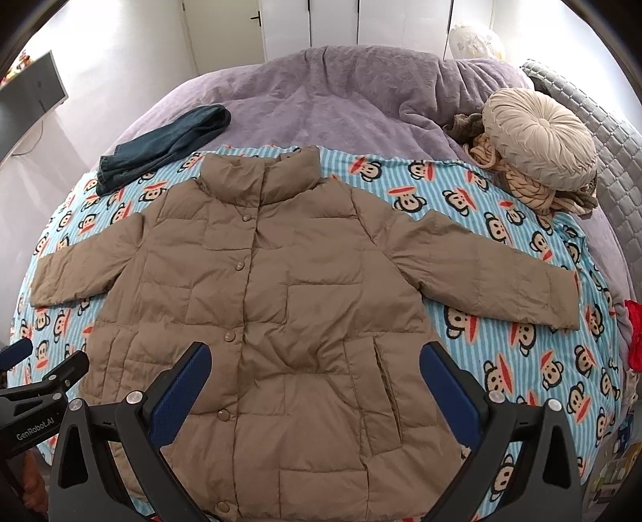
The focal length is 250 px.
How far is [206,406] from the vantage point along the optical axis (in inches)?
9.55

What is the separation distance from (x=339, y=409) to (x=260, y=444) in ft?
0.325

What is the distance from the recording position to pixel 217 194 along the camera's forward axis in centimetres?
39.9

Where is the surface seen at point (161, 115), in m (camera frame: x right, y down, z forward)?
(-0.639, -0.661, 0.721)

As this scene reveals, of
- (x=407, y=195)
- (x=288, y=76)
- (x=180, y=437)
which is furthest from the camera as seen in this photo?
(x=288, y=76)

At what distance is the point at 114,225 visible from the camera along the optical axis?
38.6 centimetres

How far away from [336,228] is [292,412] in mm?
269

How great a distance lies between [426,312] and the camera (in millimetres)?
313

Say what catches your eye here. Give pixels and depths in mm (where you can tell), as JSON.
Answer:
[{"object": "purple blanket", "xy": [341, 100], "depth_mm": 665}, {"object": "blue striped monkey-print sheet", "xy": [522, 353]}, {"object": "tan quilted puffer jacket", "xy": [265, 305], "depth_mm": 312}, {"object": "round beige cushion", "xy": [538, 141]}]

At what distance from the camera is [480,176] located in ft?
1.554

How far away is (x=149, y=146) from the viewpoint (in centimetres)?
53.1

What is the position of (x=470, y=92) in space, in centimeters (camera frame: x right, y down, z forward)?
(49.7, -57.7, 50.3)

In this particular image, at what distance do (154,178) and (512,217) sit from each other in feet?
2.850

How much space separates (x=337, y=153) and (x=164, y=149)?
47.2 cm

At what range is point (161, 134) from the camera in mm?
566

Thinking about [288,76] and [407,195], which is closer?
[407,195]

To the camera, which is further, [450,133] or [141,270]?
[450,133]

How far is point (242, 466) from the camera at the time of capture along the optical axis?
7.92 inches
